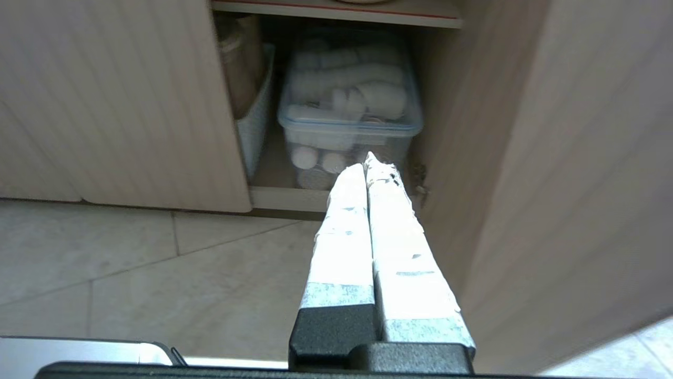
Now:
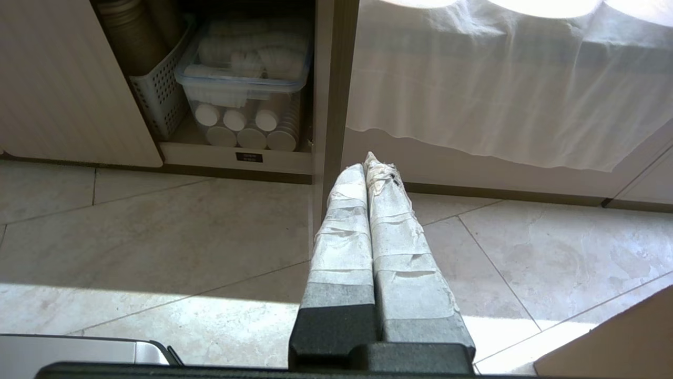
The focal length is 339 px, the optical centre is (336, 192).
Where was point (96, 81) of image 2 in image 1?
[201, 130]
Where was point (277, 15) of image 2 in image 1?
[362, 43]
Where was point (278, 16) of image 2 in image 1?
[363, 44]
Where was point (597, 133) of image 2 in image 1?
out of view
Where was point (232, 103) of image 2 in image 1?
[337, 147]
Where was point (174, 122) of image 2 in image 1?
[256, 162]
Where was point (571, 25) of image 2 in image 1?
out of view
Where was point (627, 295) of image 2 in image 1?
out of view
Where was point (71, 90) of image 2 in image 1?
[171, 139]
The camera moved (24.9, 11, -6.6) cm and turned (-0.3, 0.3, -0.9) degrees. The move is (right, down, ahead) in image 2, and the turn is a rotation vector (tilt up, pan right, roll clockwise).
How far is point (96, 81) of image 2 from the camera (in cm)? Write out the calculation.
In image 1: (201, 130)
Lens distortion: small
With the camera's turn undone = (201, 130) rotated by (0.3, -0.3, 0.9) degrees = (200, 126)
Parallax in x = 200 - 96 = 104 px
Pixels from centre = 200 - 336 = -136 px
Depth = (focal length · move right - pixels from centre · move ahead) / parallax = (339 · 24.9 - (-136) · (-6.6)) / 104 = (8441.1 - 897.6) / 104 = 7543.5 / 104 = 72.5 cm
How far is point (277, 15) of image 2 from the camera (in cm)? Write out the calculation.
In image 1: (362, 43)
Lens distortion: small
With the camera's turn undone = (362, 43) rotated by (0.3, -0.3, 0.9) degrees = (363, 41)
Parallax in x = 363 - 277 = 86 px
Pixels from centre = 363 - 336 = 27 px
Depth = (focal length · move right - pixels from centre · move ahead) / parallax = (339 · 24.9 - 27 · (-6.6)) / 86 = (8441.1 - (-178.2)) / 86 = 8619.3 / 86 = 100.2 cm
